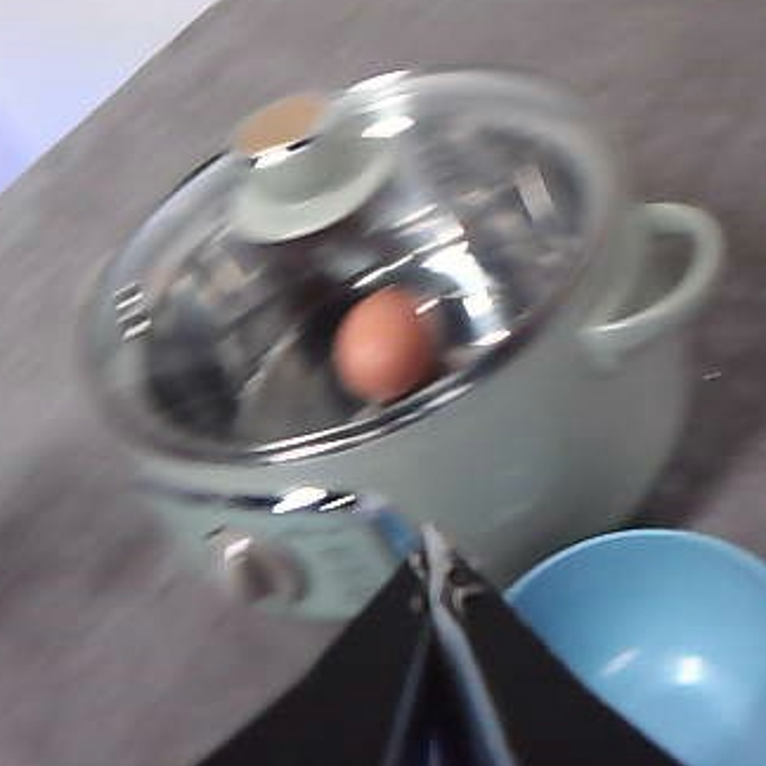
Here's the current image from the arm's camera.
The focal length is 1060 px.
Quick check: is the shiny pot at 462,192 less than 6 inches wide? (yes/no)
No.

From the brown egg, which vertical direction in the image leads to the shiny pot at 462,192? Say up or down.
Up.

